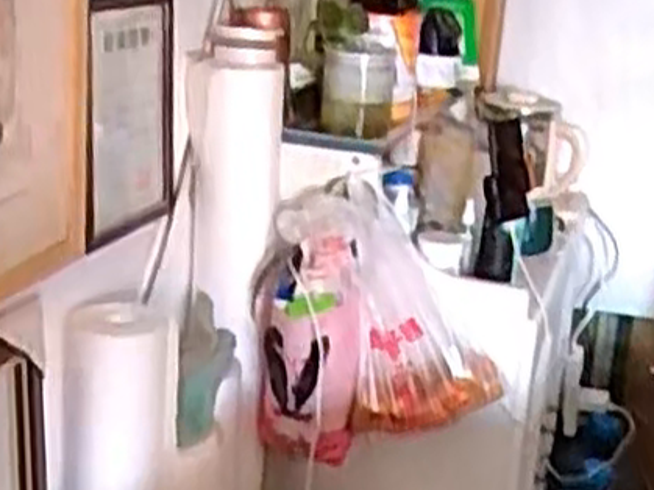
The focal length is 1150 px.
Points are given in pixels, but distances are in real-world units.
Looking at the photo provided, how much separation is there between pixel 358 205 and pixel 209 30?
321 millimetres

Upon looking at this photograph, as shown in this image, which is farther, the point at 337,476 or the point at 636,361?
the point at 636,361

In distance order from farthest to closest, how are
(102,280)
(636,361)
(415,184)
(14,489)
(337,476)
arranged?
(636,361) → (415,184) → (337,476) → (102,280) → (14,489)

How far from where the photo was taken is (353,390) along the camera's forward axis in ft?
5.280

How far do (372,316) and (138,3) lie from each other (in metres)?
0.518

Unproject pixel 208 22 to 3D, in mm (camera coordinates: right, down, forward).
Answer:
(-163, -308, 1610)

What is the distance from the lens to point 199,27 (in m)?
1.606

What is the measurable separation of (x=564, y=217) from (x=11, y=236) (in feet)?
3.861

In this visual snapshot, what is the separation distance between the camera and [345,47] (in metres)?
1.651

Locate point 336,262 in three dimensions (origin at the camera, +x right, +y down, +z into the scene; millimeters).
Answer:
(13, 25, 1602)

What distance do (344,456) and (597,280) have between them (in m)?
0.864

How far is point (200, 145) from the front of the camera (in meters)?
1.667

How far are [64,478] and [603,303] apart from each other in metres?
1.300

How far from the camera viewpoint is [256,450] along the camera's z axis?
1684mm

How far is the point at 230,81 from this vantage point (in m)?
1.626

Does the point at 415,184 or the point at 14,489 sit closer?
the point at 14,489

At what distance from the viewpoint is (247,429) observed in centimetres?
166.4

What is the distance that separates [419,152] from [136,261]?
0.554 meters

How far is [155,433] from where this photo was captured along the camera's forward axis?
145.7cm

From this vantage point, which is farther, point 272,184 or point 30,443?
point 272,184

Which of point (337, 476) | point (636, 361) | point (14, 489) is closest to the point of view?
point (14, 489)

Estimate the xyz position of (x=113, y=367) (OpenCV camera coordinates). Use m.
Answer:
(-0.261, 0.151, 1.435)

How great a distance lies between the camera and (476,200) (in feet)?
5.728
